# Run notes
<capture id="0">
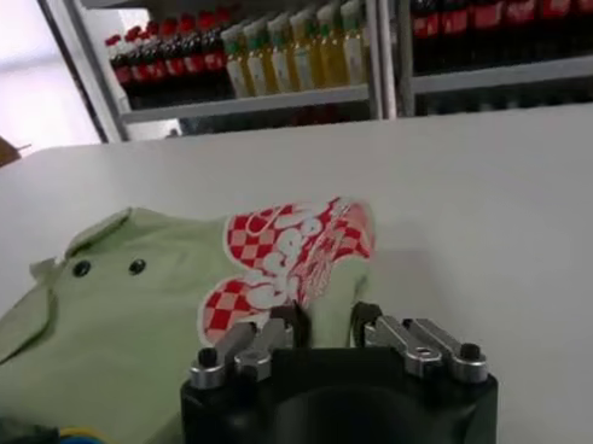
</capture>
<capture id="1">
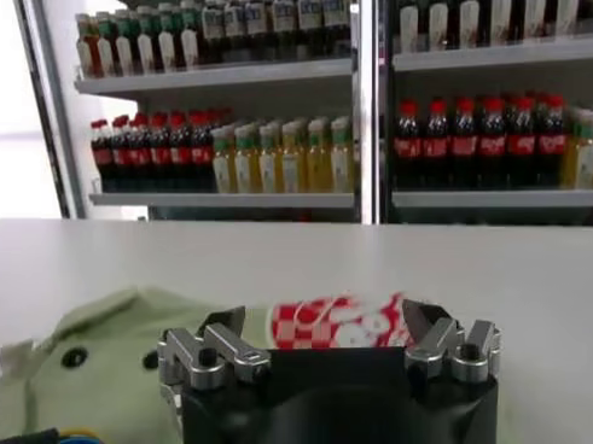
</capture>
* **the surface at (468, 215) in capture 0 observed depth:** 356 millimetres
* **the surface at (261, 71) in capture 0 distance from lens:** 1189 millimetres
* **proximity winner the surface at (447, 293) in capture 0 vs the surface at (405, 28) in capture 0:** the surface at (447, 293) in capture 0
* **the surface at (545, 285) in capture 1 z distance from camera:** 388 millimetres
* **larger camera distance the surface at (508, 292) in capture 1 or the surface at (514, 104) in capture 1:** the surface at (514, 104) in capture 1
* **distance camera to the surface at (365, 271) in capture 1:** 450 millimetres
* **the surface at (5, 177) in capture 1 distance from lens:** 2307 millimetres
